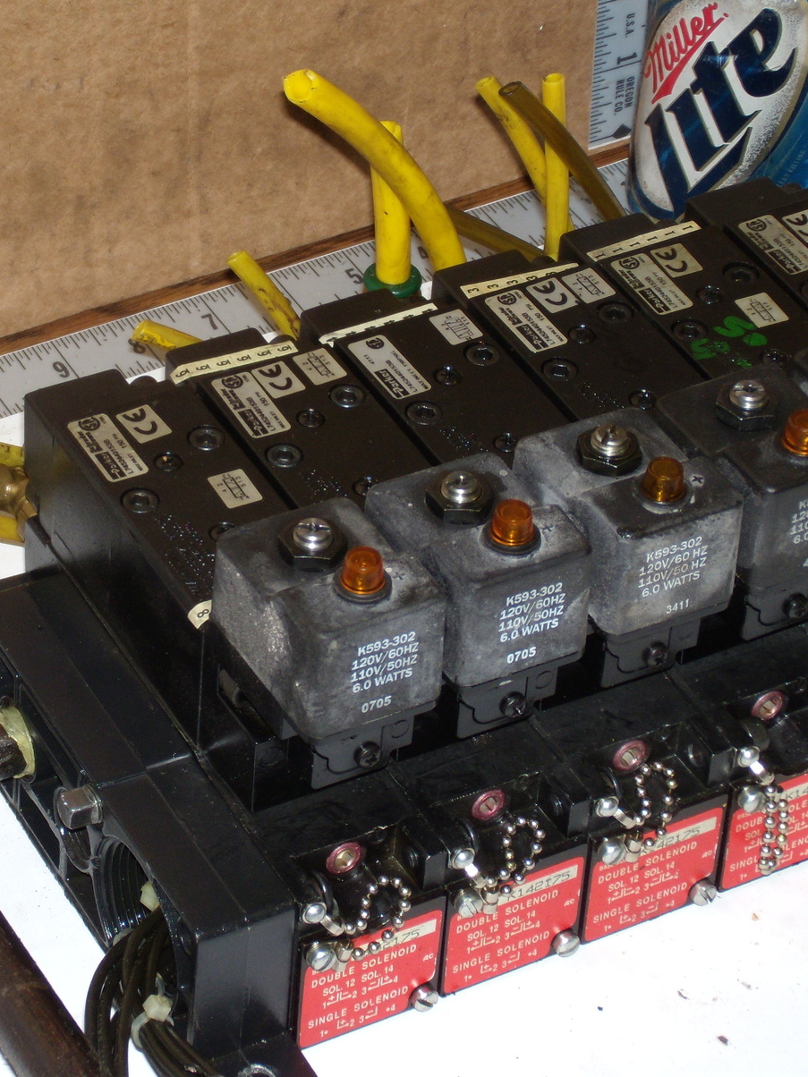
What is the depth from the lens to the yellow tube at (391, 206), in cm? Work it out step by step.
Edge pixels: (388, 121), (394, 284)
Actual span parallel to the image plane ≈ 4.5 cm
Span in pixels = √((394 - 388)² + (284 - 121)²) = 163 px
Focal length ≈ 3550 px
Depth = focal length × actual span / span in pixels = 3550 × 4.5 / 163 = 98.0 cm
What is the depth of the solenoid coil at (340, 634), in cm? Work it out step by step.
Edge pixels: (240, 526), (383, 763)
Actual span parallel to the image plane ≈ 6.8 cm
Span in pixels = √((383 - 240)² + (763 - 526)²) = 277 px
Depth = focal length × actual span / span in pixels = 3550 × 6.8 / 277 = 87.1 cm
